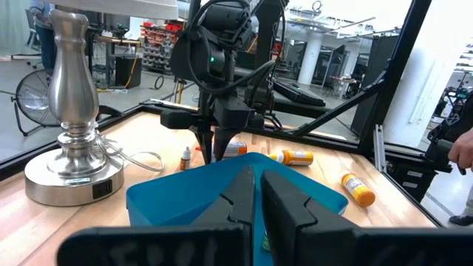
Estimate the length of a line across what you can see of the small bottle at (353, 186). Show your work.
True size ≈ 10.0 cm
Opposite edges: (342, 175), (371, 204)
Apparent size = √((371 − 342)² + (204 − 175)²) = 41 px
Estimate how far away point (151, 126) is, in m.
0.737
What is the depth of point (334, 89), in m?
4.318
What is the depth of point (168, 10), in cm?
32.6
